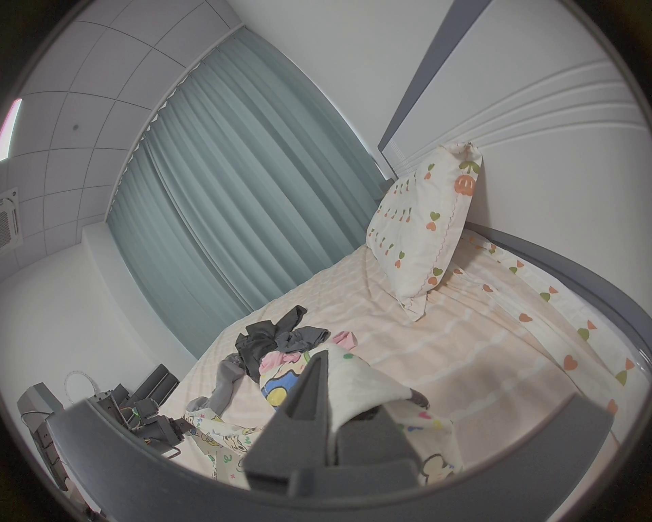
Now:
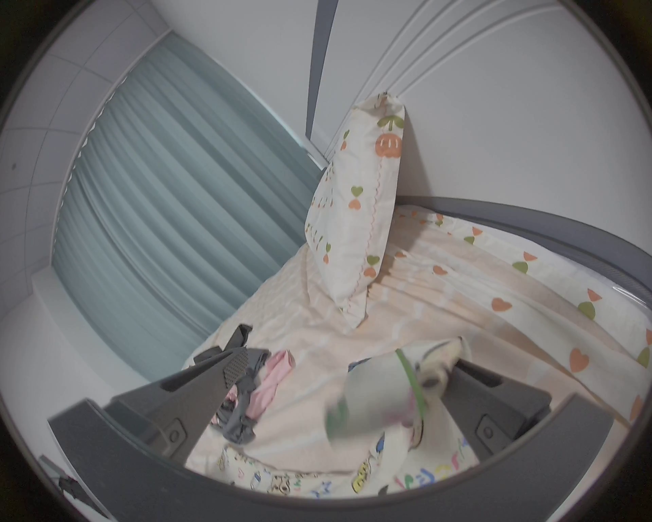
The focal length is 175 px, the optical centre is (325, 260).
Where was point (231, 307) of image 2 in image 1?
[278, 289]
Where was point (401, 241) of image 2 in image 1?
[459, 260]
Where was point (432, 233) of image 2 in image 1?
[485, 259]
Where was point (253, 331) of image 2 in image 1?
[309, 313]
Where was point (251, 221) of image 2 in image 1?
[312, 215]
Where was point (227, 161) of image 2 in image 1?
[297, 157]
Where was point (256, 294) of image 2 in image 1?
[309, 282]
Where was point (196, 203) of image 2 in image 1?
[263, 190]
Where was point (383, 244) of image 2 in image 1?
[447, 260]
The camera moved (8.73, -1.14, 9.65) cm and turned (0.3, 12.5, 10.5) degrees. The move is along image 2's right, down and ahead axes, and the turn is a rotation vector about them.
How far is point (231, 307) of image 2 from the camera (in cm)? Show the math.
Match in image 1: (278, 289)
Lens distortion: too large to triangulate
Estimated depth ≈ 134.8 cm
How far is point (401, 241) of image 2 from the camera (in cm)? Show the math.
Match in image 1: (459, 260)
Lens distortion: too large to triangulate
Estimated depth ≈ 38.1 cm
